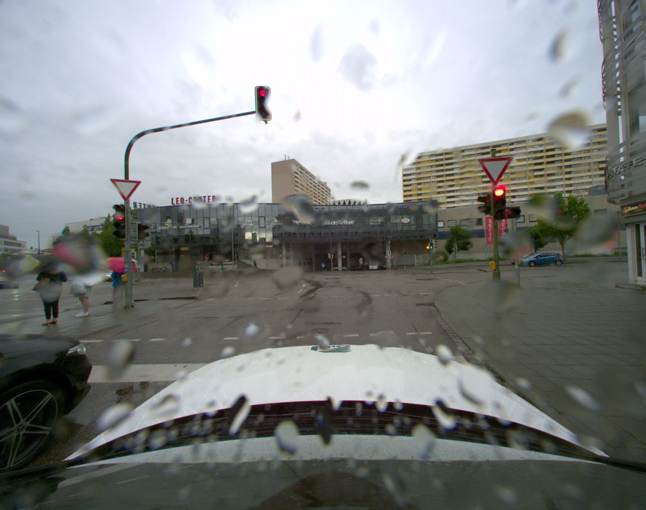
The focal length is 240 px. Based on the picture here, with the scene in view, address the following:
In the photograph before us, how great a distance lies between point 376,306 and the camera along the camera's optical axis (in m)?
7.28

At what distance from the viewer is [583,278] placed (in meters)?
12.3

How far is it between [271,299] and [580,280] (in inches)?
552

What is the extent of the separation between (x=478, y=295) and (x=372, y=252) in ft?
191

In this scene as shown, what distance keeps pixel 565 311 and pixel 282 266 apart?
45353mm

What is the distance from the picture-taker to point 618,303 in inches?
247

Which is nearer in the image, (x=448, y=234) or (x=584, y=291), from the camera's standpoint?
(x=584, y=291)

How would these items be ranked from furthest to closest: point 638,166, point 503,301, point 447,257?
point 447,257 > point 638,166 > point 503,301

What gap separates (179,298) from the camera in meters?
9.47

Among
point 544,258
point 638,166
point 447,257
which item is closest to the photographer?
point 638,166

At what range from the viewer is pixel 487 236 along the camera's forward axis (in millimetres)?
49215

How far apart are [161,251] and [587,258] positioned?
78.0 m

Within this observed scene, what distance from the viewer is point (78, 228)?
76.5 m

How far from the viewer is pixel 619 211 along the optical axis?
915 cm

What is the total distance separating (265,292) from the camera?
36.8ft

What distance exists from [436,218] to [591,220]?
1984cm

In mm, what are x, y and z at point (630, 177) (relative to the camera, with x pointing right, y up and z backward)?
(10365, 2560, -8277)

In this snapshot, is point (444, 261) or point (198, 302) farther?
point (444, 261)

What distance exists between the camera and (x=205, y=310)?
7.21 meters

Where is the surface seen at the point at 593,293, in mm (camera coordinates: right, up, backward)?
(8414, -1249, -7659)

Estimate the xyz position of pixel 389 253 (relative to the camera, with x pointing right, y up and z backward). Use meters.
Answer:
(11.56, 0.03, -45.04)

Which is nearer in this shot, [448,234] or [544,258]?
[544,258]

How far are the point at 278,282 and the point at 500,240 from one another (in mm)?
43105
